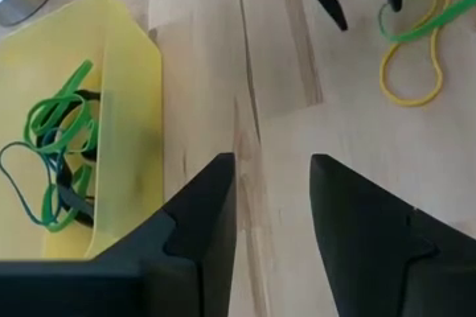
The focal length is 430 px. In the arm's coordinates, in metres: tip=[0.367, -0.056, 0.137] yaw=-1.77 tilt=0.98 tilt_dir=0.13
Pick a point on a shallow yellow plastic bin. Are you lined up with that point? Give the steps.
Shallow yellow plastic bin: pixel (91, 32)
Going straight down, the gripper lands at: (373, 262)
Error right in the image ≈ -0.178 m
Error up in the image ≈ 0.181 m
Image right, in the arm's axes = (cos(yaw), sin(yaw)) = (cos(-1.77), sin(-1.77)) = (-0.198, -0.980)
Image up, in the arm's axes = (-sin(yaw), cos(yaw)) = (0.980, -0.198)
Move = error right * image right + error up * image up = -0.178 * (-0.198, -0.980) + 0.181 * (0.980, -0.198) = (0.213, 0.139) m
Target = tip + move = (0.367, -0.056) + (0.213, 0.139) = (0.580, 0.083) m
Length of the move = sqrt(0.213^2 + 0.139^2) = 0.254 m
Lined up (within 0.02 m)? 0.254 >= 0.02, so no
